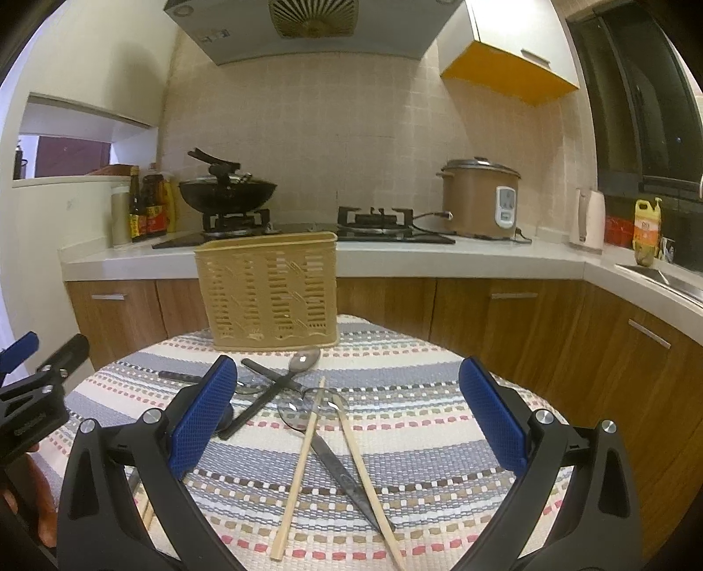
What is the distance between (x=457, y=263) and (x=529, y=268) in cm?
19.3

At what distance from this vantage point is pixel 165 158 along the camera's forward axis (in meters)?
0.902

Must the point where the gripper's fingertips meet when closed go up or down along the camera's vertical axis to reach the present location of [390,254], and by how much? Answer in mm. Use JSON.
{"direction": "up", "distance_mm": 92}

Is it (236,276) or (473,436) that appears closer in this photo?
(473,436)

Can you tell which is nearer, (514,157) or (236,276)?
(236,276)

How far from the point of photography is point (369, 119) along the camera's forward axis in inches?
36.44

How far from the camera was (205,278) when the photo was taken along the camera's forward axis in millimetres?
316

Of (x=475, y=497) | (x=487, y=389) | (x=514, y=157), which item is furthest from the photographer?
(x=514, y=157)

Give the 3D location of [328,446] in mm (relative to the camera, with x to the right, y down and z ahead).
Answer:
(-18, 137, 201)

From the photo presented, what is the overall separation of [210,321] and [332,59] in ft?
3.635

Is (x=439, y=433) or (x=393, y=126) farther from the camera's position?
(x=393, y=126)

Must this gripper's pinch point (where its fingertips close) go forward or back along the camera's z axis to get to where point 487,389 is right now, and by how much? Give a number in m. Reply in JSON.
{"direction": "back", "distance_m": 0.049}

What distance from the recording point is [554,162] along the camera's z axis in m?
0.878

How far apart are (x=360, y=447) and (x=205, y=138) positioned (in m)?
1.201

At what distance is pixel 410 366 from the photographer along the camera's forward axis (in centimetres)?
31.4

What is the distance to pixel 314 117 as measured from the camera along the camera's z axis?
91.2 cm

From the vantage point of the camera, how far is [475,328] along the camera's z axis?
0.563m

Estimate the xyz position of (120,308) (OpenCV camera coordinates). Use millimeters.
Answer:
(-571, 57, 493)

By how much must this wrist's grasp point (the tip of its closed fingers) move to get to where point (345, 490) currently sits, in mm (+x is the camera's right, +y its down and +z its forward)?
(-5, 116, 31)

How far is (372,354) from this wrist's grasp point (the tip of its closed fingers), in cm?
22.4

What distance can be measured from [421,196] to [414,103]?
1.327 feet

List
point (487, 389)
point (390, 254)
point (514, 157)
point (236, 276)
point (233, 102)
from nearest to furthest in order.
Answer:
point (487, 389) → point (236, 276) → point (390, 254) → point (233, 102) → point (514, 157)

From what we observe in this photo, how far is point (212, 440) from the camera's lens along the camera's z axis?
0.651 feet

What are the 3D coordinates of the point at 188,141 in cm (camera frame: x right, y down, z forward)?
(-69.6, -62.4, 89.1)

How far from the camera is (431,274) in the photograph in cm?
49.6

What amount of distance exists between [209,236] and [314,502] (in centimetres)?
70.7

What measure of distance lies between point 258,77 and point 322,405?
119.9 cm
